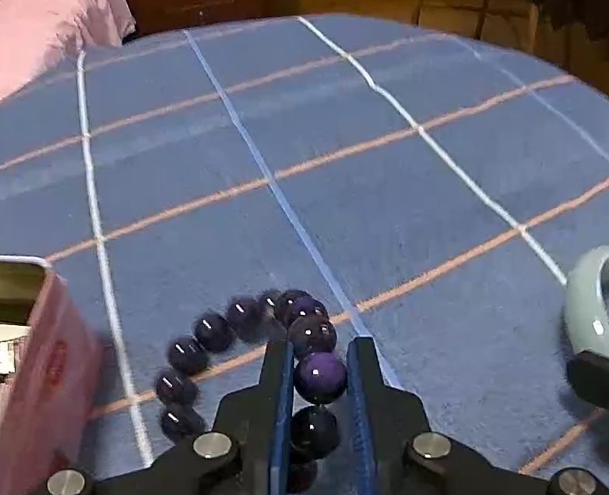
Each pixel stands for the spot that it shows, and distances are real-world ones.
direct distance point column 206, row 322–point column 494, row 51:
28.8 cm.
point column 290, row 302 z-depth:
16.1 cm.
closer one (point column 494, row 51, point column 471, row 195):
Point column 471, row 195.
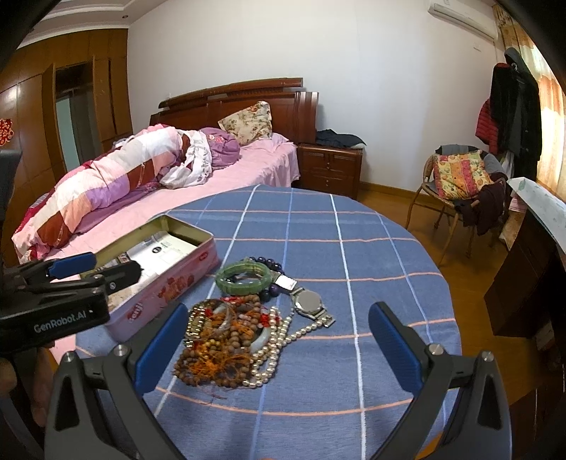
direct distance point column 236, row 85–point column 314, row 295:
215.6 cm.
point column 374, row 139 z-depth:
172.5 cm.
closer one (point column 408, row 86, point column 236, row 85):
Point column 408, row 86.
